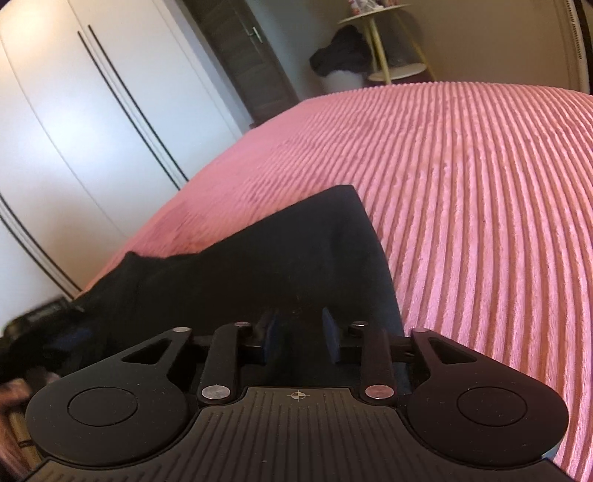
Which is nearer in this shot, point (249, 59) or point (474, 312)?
point (474, 312)

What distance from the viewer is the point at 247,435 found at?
0.045m

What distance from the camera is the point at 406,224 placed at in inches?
8.79

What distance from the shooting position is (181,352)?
0.074 metres

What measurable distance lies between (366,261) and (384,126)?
0.267 m

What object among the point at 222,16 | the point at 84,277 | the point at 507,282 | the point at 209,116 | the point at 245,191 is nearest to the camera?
the point at 507,282

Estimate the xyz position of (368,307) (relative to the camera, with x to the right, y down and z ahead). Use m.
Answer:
(0.038, 0.032, 0.152)

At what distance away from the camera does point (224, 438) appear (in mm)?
43

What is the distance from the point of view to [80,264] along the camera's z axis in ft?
3.533

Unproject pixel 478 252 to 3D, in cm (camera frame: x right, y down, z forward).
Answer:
(13.1, 0.2, 17.7)

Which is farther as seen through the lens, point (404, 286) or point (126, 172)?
point (126, 172)

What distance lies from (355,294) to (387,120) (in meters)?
0.312

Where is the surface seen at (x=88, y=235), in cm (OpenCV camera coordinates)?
(-105.6, -7.3, 109.0)

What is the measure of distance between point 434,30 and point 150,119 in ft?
5.744

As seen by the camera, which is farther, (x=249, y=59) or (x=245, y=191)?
(x=249, y=59)

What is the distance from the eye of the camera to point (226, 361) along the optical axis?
0.071 m

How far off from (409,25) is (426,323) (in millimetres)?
1965

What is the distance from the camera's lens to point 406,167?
27.1cm

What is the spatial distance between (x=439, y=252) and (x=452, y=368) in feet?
0.479

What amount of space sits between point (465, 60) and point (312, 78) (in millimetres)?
1425

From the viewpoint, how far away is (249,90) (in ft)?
9.093

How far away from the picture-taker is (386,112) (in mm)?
385

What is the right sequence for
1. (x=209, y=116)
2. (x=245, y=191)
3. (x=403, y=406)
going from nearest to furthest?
(x=403, y=406) < (x=245, y=191) < (x=209, y=116)
